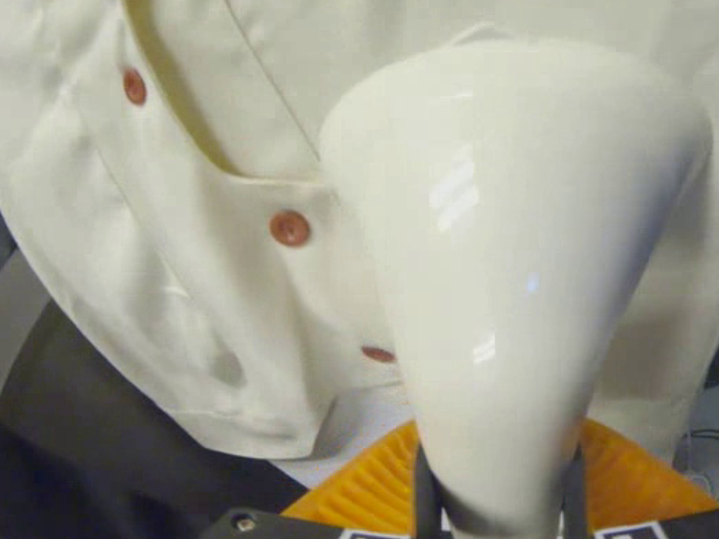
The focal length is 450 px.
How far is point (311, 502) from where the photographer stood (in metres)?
0.096

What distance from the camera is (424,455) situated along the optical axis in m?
0.116

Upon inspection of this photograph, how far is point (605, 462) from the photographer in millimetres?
95

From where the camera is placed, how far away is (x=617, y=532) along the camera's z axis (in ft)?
0.190

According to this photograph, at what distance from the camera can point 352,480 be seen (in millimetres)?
106
